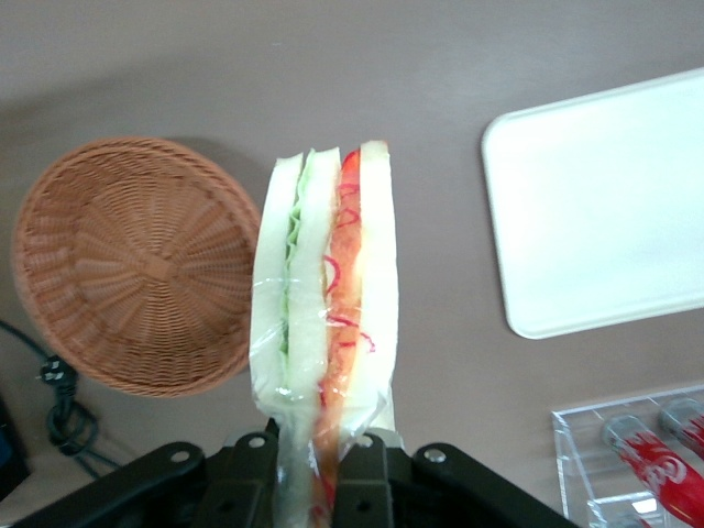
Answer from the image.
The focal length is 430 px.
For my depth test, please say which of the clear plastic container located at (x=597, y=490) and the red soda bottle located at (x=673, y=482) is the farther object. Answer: the clear plastic container
